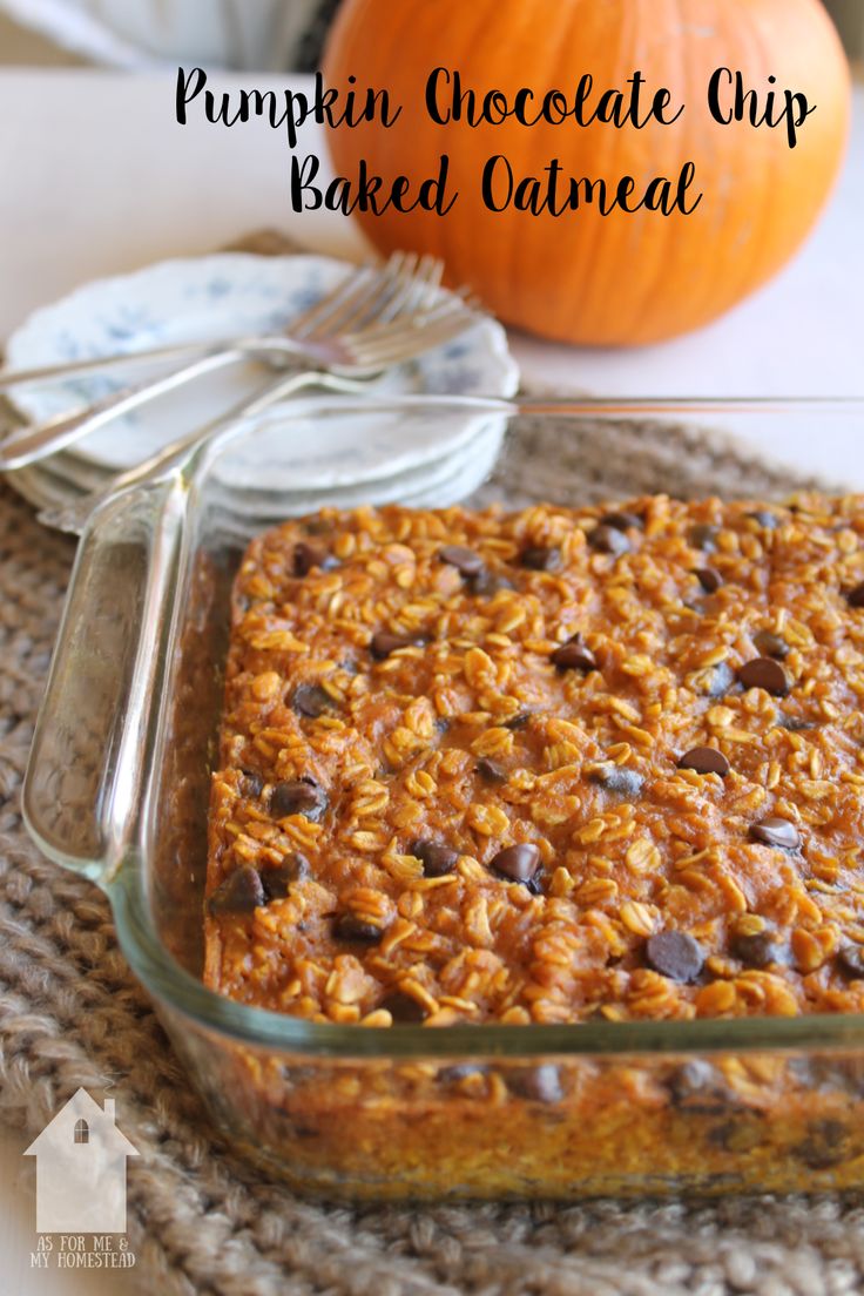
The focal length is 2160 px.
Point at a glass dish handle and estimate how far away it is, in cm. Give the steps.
Pixel: (103, 684)
Edges: (69, 868), (142, 490)
Size in pixels = √((142 − 69)² + (868 − 490)²) = 385 px
Actual size ≈ 10.8 cm
Distance = focal length × actual size ÷ size in pixels = 2160 × 10.8 ÷ 385 = 60.6 cm
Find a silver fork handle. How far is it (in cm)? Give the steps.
Pixel: (188, 445)
Edges: (46, 525), (366, 380)
Size in pixels = √((366 − 46)² + (525 − 380)²) = 351 px
Actual size ≈ 11.8 cm
Distance = focal length × actual size ÷ size in pixels = 2160 × 11.8 ÷ 351 = 72.6 cm
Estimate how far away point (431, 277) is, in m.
0.84
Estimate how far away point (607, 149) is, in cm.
79.1
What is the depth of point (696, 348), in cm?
88.8
